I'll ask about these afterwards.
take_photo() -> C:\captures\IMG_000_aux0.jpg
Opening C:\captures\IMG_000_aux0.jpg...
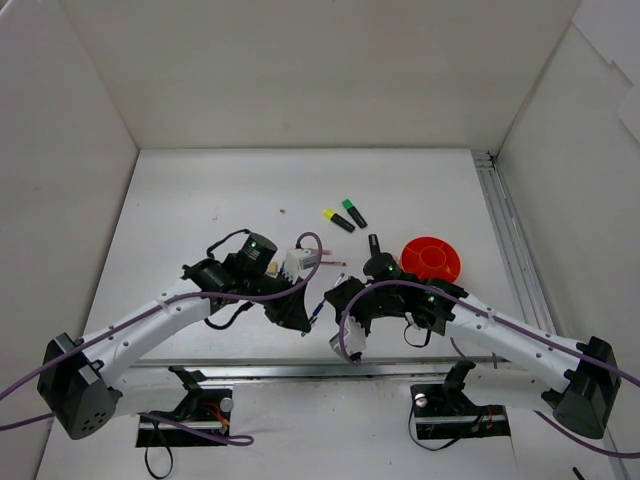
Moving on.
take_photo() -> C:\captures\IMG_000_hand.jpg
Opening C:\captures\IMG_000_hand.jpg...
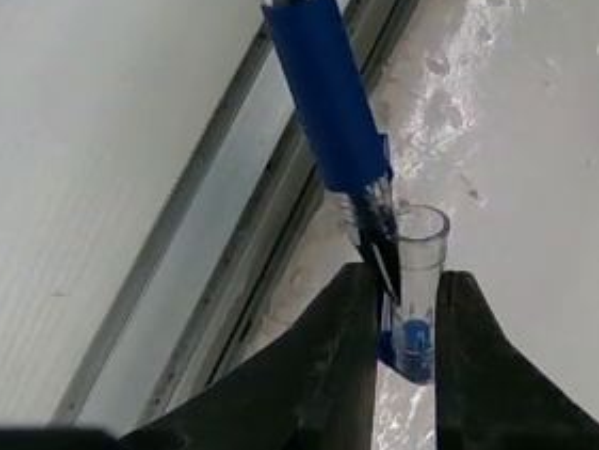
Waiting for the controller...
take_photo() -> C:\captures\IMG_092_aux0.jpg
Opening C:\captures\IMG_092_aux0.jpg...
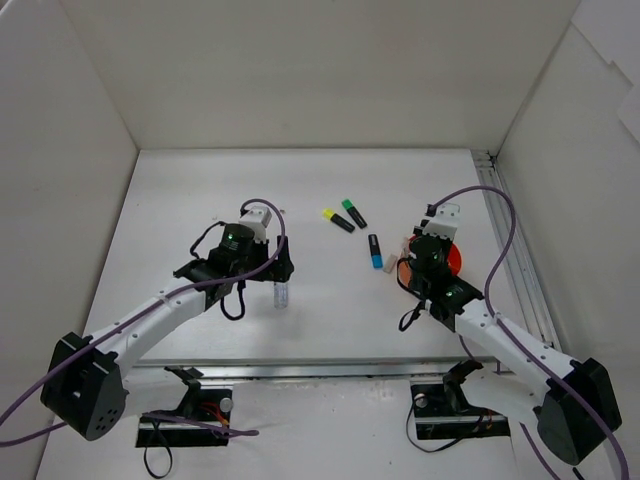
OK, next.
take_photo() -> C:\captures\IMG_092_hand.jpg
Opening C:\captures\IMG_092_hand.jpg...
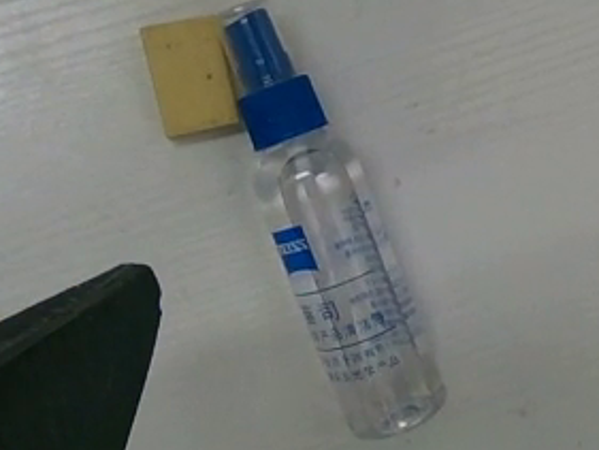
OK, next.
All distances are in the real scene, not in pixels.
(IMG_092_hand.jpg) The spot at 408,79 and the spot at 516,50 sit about 39 millimeters from each other.
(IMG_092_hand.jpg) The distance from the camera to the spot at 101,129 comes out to 255 millimeters.
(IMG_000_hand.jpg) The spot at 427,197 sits 340 millimeters from the camera.
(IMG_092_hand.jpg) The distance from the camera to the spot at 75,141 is 254 millimeters.
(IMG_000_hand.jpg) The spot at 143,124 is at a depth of 280 millimeters.
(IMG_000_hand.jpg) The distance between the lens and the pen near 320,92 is 115 millimeters.
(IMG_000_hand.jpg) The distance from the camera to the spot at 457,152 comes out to 342 millimeters.
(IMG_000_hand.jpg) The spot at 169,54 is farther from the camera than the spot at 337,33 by 166 millimeters.
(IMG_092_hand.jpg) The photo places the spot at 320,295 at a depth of 239 millimeters.
